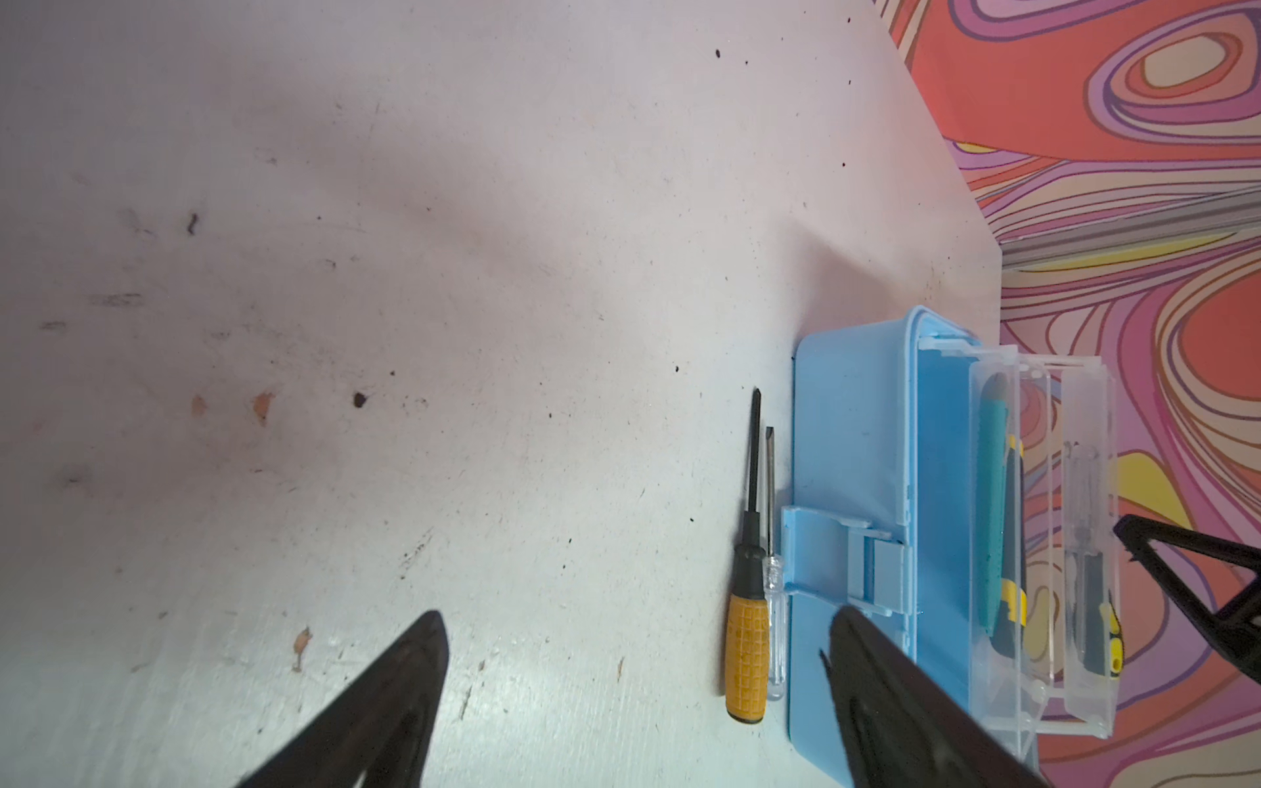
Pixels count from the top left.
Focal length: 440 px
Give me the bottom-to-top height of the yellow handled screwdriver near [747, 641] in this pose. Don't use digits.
two centimetres
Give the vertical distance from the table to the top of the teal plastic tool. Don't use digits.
nine centimetres
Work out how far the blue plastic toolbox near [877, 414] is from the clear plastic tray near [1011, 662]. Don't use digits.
twenty centimetres
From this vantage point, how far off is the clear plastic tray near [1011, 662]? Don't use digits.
twenty-nine centimetres
